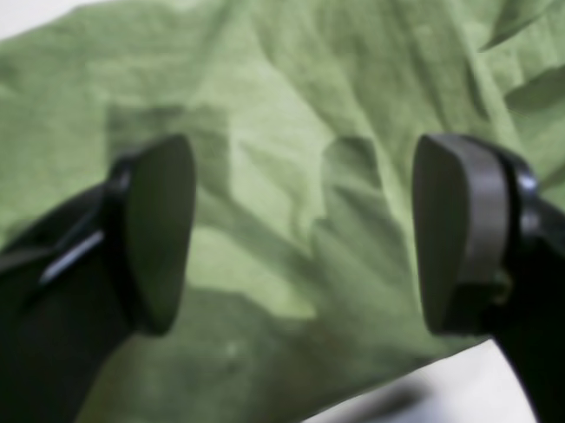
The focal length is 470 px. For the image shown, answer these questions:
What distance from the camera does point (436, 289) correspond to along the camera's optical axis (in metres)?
0.091

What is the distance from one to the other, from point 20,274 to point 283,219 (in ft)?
0.367

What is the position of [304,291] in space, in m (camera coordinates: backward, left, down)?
(-0.169, -0.008, 0.029)

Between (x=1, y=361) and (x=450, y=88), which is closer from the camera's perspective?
(x=1, y=361)

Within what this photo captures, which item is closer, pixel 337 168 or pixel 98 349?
pixel 98 349

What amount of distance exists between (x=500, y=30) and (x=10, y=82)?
0.190 meters

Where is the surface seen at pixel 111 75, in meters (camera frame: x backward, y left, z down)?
(-0.175, 0.062, -0.049)

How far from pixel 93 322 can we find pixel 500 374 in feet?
0.528

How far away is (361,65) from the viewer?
0.173m

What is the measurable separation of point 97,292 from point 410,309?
11.5 centimetres

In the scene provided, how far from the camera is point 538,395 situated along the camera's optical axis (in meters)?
0.076

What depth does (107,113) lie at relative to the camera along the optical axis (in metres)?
0.176

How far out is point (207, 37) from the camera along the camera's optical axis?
174 millimetres

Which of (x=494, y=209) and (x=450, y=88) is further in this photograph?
(x=450, y=88)

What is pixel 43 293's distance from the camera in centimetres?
7.0

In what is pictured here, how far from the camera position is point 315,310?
0.551 feet

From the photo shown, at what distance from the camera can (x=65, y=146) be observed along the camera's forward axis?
0.175 meters

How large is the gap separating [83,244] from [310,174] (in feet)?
0.351

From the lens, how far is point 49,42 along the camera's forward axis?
0.176 m

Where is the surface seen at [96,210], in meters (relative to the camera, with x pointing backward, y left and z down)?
(-0.083, 0.031, 0.000)

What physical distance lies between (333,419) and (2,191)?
5.79 inches
